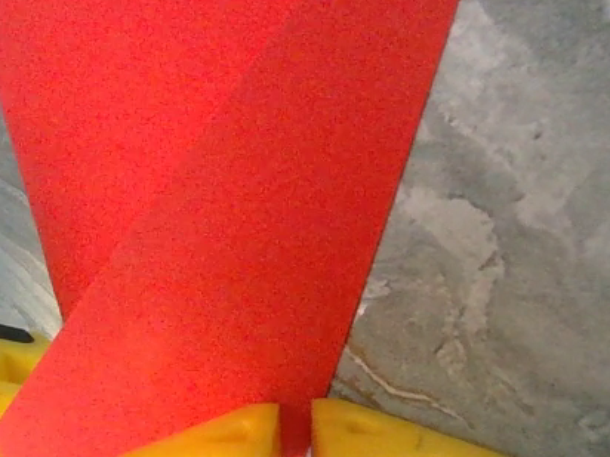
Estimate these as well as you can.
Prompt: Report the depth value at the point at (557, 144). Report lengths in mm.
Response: Its depth is about 62 millimetres.

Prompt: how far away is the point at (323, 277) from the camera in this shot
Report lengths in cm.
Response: Depth: 8.4 centimetres.

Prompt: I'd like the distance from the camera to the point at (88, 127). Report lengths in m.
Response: That's 0.114 metres.

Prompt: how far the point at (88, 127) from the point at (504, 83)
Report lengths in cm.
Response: It's about 8.2 centimetres.

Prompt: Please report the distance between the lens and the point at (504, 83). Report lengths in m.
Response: The camera is 0.064 metres from the point at (504, 83).

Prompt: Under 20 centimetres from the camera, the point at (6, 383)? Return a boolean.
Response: true

